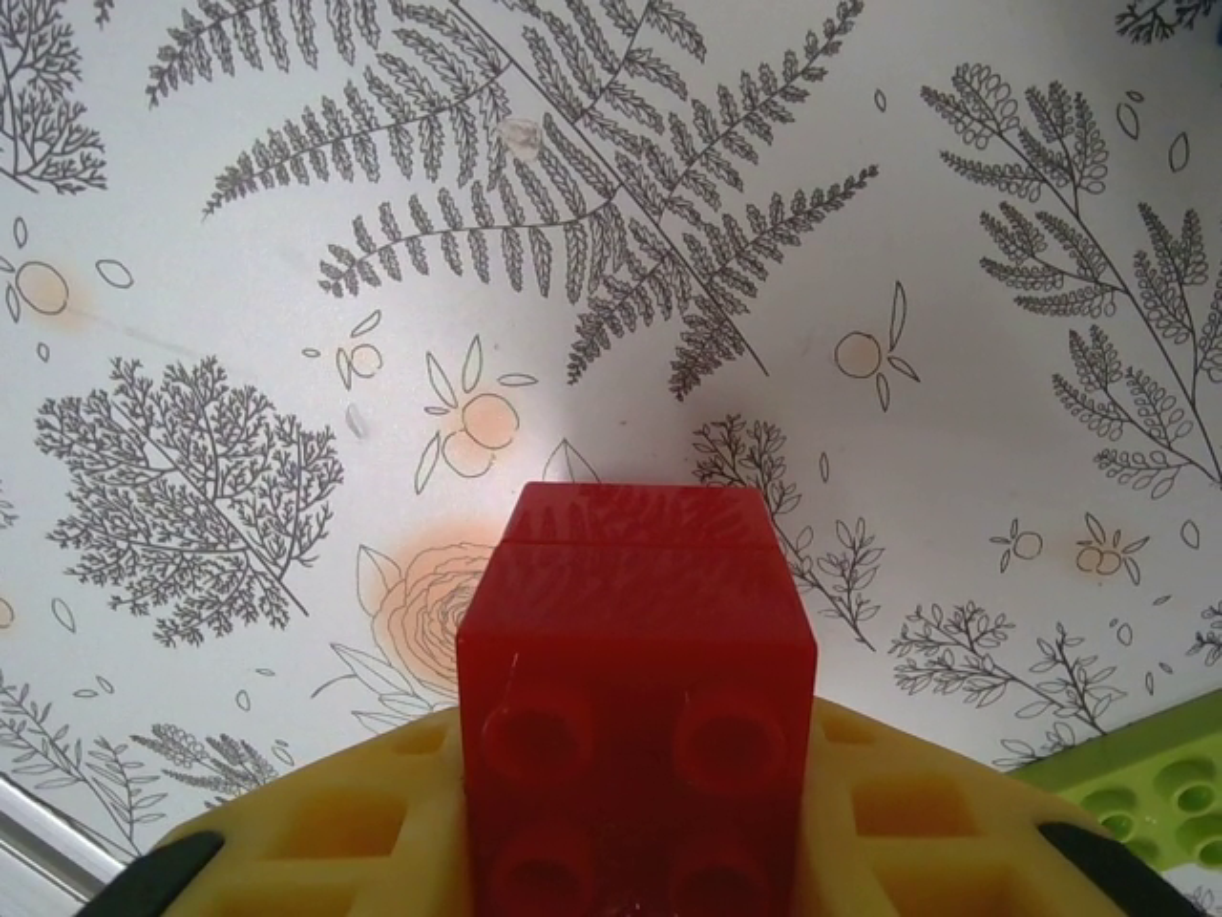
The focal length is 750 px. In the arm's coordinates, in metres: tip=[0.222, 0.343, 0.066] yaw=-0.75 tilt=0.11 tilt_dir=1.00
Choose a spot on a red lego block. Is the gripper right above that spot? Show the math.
Red lego block: at (640, 661)
Spot straight below the gripper: (626, 742)
Error right in the picture ≈ 0.003 m
Error up in the picture ≈ 0.020 m
Picture right, in the arm's axes = (cos(yaw), sin(yaw)) = (cos(-0.75), sin(-0.75)) = (0.732, -0.682)
Picture up, in the arm's axes = (-sin(yaw), cos(yaw)) = (0.682, 0.732)
Move = error right × picture right + error up × picture up = 0.003 × (0.732, -0.682) + 0.020 × (0.682, 0.732) = (0.016, 0.013) m
New position = tip + move = (0.222, 0.343) + (0.016, 0.013) = (0.238, 0.356) m
Length of the move = √(0.016² + 0.013²) = 0.021 m
Lined up (within 0.02 m)? 0.021 ≥ 0.02, so no
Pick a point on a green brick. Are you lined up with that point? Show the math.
Green brick: at (1146, 784)
Spot straight below the gripper: (626, 742)
Error right in the picture ≈ 0.106 m
Error up in the picture ≈ -0.050 m
Picture right, in the arm's axes = (cos(yaw), sin(yaw)) = (cos(-0.75), sin(-0.75)) = (0.732, -0.682)
Picture up, in the arm's axes = (-sin(yaw), cos(yaw)) = (0.682, 0.732)
Move = error right × picture right + error up × picture up = 0.106 × (0.732, -0.682) + (-0.050) × (0.682, 0.732) = (0.043, -0.109) m
New position = tip + move = (0.222, 0.343) + (0.043, -0.109) = (0.265, 0.234) m
Length of the move = √(0.043² + (-0.109)²) = 0.117 m
Lined up (within 0.02 m)? 0.117 ≥ 0.02, so no
